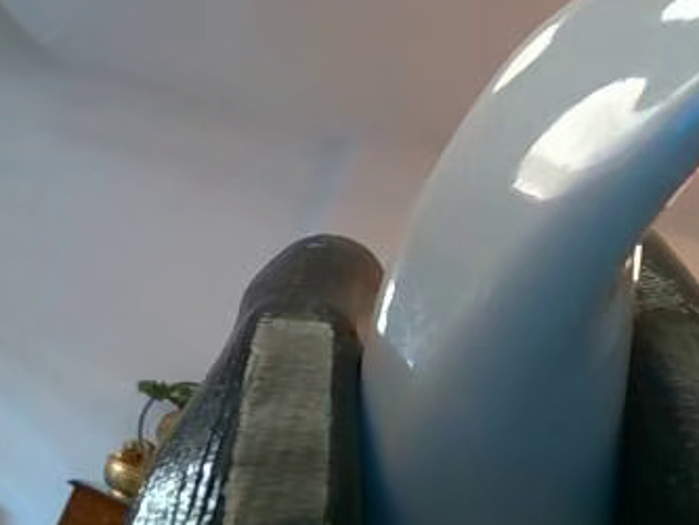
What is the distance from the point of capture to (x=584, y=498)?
61 millimetres

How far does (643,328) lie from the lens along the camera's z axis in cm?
6.9

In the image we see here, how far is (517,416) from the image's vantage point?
0.193ft

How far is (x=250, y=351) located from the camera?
0.222ft

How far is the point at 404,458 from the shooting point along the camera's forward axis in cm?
6.2

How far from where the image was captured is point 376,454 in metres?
0.06

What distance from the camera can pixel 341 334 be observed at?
0.07m

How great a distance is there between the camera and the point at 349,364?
6.9cm

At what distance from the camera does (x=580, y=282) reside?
0.06 meters
